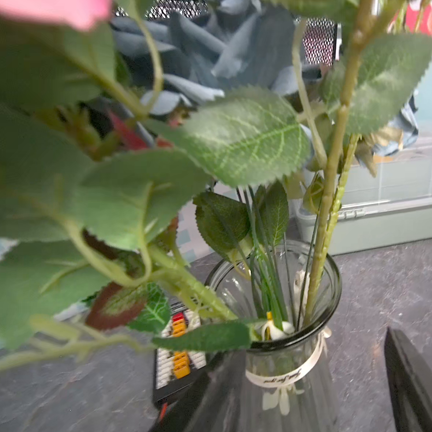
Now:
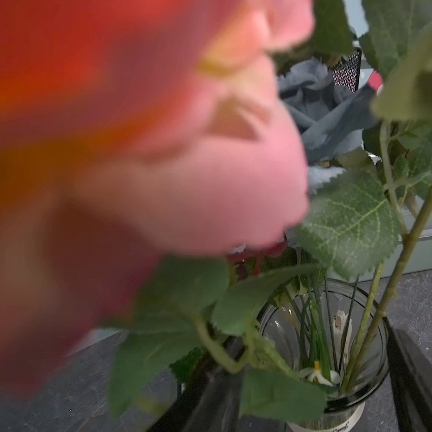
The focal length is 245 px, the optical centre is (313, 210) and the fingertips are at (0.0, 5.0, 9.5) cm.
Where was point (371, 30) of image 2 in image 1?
out of view
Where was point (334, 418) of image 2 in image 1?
[284, 363]
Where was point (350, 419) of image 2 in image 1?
[303, 366]
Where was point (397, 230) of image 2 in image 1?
[305, 152]
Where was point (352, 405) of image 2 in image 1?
[293, 345]
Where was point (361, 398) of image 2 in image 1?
[304, 337]
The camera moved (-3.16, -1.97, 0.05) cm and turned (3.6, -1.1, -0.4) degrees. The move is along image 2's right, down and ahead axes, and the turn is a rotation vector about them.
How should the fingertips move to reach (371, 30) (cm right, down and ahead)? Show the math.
Same point in image 1: out of view, so can't triangulate
Depth ~ 7.5 cm
Right of the camera ~ 1.8 cm
Down from the camera ~ -5.2 cm
From the fingertips = (right, down, depth) - fingertips = (1.8, -5.2, 7.5) - (0.0, 5.0, 9.5) = (1.8, -10.2, -2.0) cm
Is that point where the fingertips would close? no
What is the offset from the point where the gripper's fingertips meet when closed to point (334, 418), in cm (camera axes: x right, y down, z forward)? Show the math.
Same point in image 1: (284, 363)
Lens distortion: small
Without the rotation = (284, 363) rotated by (-3.6, 1.1, 0.4) degrees = (286, 385)
Disparity in x = 286 - 334 = -48 px
Pixels from centre = 286 - 313 = -27 px
Depth = (focal length * move right - pixels from centre * move ahead) / disparity = (245 * (-3.16) - (-27) * 0.05) / (-48) = (-774.2 - (-1.35)) / (-48) = -772.85 / (-48) = 16.1 cm
Right of the camera ~ 1.4 cm
Down from the camera ~ 12.8 cm
From the fingertips = (right, down, depth) - fingertips = (1.4, 12.8, 16.1) - (0.0, 5.0, 9.5) = (1.4, 7.8, 6.6) cm
Is that point where the fingertips would close? no
